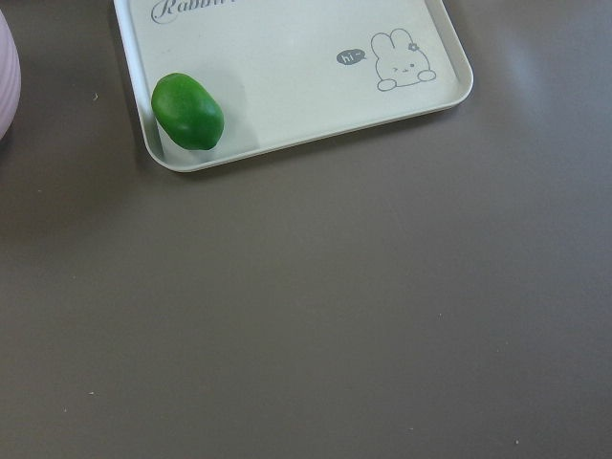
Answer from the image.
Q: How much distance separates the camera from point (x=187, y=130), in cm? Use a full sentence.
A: Point (x=187, y=130) is at a depth of 36.2 cm.
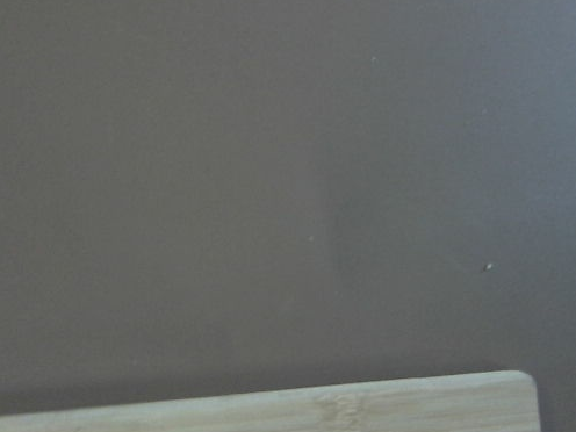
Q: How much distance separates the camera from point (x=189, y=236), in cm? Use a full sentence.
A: Point (x=189, y=236) is at a depth of 24.1 cm.
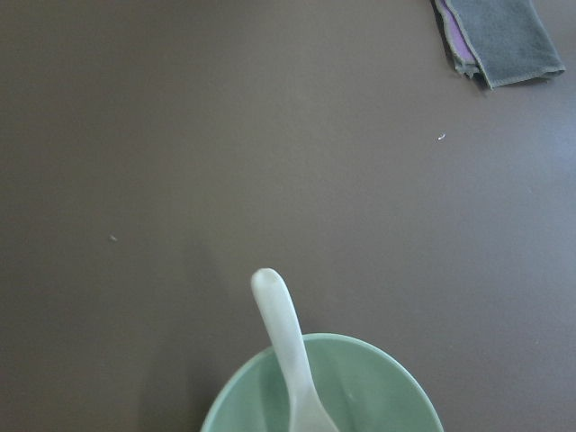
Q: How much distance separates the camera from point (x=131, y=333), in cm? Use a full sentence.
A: Point (x=131, y=333) is at a depth of 24.5 cm.
